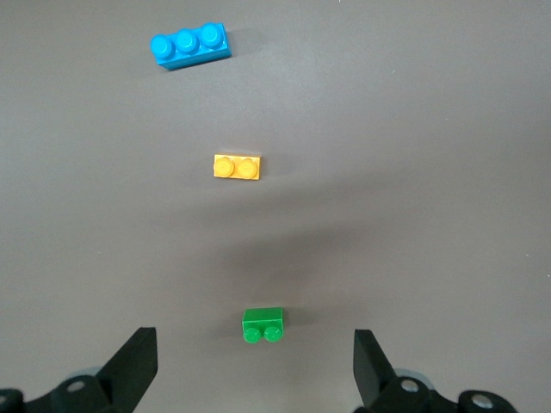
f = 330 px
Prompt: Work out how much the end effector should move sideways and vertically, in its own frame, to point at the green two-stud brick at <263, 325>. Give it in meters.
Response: Go 0.01m left and 0.15m down.

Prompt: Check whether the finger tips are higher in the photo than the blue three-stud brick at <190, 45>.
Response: No.

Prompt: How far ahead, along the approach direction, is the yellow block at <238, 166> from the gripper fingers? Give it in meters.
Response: 0.30m ahead.

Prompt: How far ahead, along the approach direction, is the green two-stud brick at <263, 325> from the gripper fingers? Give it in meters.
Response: 0.34m ahead.

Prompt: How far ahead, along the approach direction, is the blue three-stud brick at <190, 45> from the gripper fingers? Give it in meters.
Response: 0.27m ahead.

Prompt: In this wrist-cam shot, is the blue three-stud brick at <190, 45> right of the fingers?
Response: no

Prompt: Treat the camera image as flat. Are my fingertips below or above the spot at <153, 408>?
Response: The fingertips appear above the spot at <153, 408> in the camera image.

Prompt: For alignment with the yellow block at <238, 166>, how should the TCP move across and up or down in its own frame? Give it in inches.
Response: Go 2in left and 4in up.

